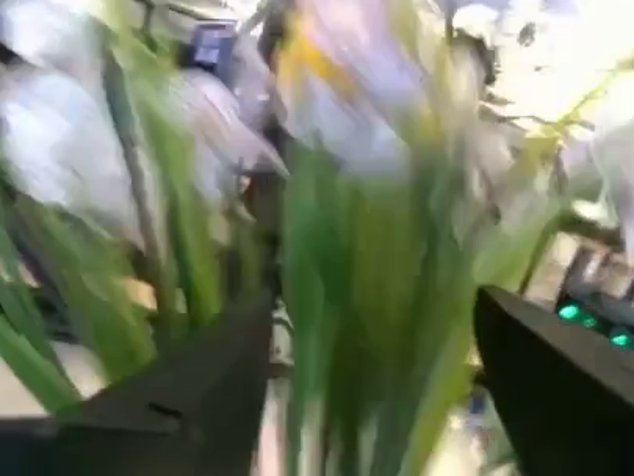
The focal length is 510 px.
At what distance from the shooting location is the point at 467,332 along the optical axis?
4.52 inches

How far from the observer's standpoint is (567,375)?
2.91 inches

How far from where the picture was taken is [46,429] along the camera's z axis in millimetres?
36

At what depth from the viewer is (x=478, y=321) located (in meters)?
0.106

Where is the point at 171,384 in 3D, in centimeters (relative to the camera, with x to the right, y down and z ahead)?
(-1.9, 1.9, 6.5)

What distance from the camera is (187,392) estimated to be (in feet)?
0.211

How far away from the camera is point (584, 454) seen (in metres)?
0.071

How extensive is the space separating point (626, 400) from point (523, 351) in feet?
0.079

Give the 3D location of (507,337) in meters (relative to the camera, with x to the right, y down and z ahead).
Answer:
(0.034, 0.018, 0.091)

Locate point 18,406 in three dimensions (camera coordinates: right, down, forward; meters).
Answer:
(-0.228, 0.128, 0.388)

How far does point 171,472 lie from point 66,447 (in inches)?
0.90

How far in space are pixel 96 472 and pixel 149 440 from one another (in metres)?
0.010

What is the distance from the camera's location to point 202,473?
0.068m

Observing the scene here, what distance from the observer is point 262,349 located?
10.1cm

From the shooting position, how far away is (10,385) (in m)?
0.407
